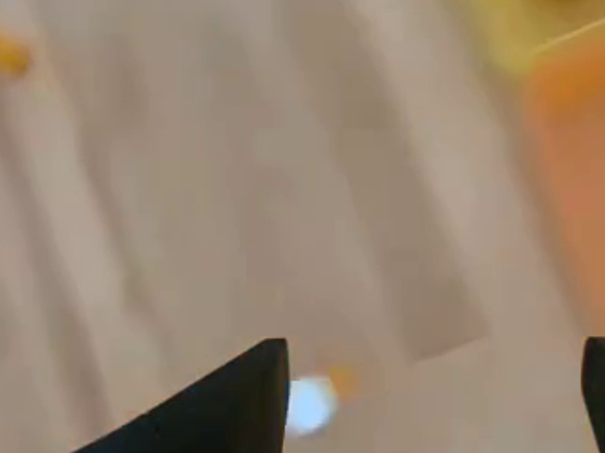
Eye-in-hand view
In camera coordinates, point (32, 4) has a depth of 42.1 centimetres.
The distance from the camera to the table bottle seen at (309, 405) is 28.3 centimetres.
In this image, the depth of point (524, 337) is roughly 31.6 centimetres.
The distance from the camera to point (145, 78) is 39.4 centimetres.
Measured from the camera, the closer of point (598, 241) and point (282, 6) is point (598, 241).
